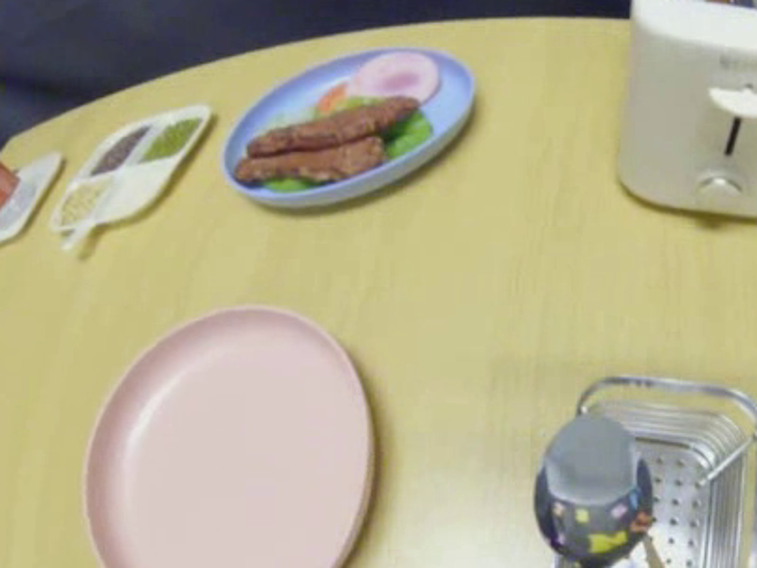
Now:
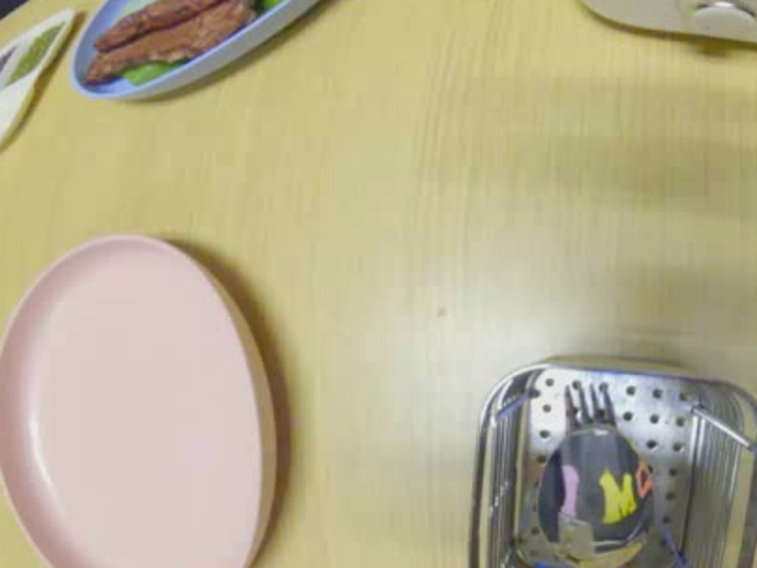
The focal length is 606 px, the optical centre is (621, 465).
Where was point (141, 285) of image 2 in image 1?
[275, 351]
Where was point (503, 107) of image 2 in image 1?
[567, 269]
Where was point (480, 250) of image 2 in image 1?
[548, 367]
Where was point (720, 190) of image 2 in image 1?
[721, 332]
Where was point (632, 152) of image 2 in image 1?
[658, 305]
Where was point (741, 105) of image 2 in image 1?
[734, 272]
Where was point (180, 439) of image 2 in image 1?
[275, 487]
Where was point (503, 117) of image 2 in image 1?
[567, 275]
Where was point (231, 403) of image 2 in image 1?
[331, 461]
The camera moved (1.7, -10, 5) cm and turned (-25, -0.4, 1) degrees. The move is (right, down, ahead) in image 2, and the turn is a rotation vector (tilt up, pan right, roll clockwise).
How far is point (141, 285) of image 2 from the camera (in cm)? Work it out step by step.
Same point in image 1: (275, 351)
Lens distortion: too large to triangulate
Depth by eye ≈ 21.5 cm
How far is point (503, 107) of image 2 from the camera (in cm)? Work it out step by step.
Same point in image 1: (567, 269)
Lens distortion: too large to triangulate
Depth by eye ≈ 22.0 cm
